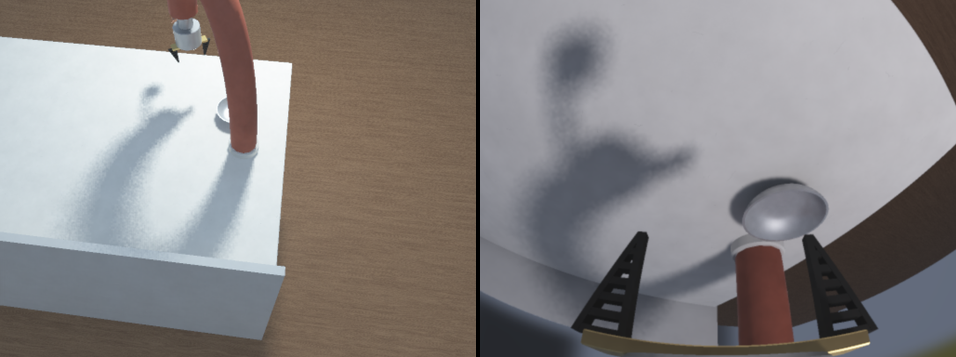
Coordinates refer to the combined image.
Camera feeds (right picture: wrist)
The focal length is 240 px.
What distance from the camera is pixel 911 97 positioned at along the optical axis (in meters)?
0.187

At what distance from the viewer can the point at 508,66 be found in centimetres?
16.1

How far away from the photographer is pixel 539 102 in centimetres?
19.6

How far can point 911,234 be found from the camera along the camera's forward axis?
190.3cm

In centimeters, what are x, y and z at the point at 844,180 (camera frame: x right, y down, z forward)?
(16.1, 0.1, 27.8)

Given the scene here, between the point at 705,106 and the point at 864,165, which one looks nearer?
the point at 705,106

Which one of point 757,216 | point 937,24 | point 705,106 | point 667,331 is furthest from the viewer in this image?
point 937,24

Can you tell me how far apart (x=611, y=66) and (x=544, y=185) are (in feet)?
0.704

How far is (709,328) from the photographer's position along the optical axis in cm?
62.1

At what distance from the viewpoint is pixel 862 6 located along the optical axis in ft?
0.443

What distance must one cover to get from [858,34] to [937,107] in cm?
14.6

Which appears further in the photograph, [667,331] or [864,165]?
[667,331]

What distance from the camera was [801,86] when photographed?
194 mm

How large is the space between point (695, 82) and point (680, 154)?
0.083 metres

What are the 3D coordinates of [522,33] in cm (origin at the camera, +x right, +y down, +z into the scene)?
(-18.0, -13.5, 14.1)

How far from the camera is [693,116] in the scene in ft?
0.718

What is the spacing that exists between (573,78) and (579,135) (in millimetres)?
67
